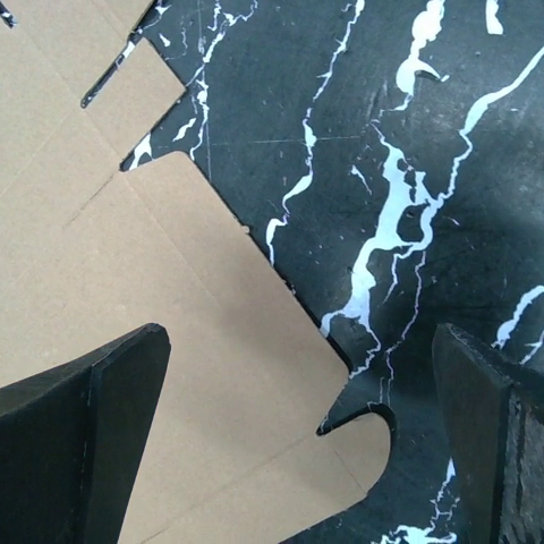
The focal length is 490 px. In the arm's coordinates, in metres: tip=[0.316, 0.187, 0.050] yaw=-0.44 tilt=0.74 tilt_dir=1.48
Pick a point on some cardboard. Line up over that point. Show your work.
Cardboard: at (23, 249)
Where the gripper would land: (329, 307)
Error right in the image ~ -0.140 m
Error up in the image ~ 0.018 m
Image right, in the arm's axes = (cos(yaw), sin(yaw)) = (cos(-0.44), sin(-0.44)) = (0.905, -0.426)
Image up, in the arm's axes = (-sin(yaw), cos(yaw)) = (0.426, 0.905)
Move = error right * image right + error up * image up = -0.140 * (0.905, -0.426) + 0.018 * (0.426, 0.905) = (-0.119, 0.076) m
Target = tip + move = (0.316, 0.187) + (-0.119, 0.076) = (0.197, 0.263) m
Distance to move = sqrt((-0.119)**2 + 0.076**2) = 0.141 m
Lined up before the move (within 0.02 m)? 0.141 >= 0.02, so no
